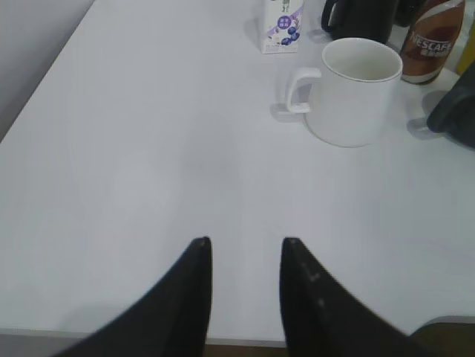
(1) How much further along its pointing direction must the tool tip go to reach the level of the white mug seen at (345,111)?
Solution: 27.1 centimetres.
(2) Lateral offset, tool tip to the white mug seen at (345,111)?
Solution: Right: 10.7 centimetres.
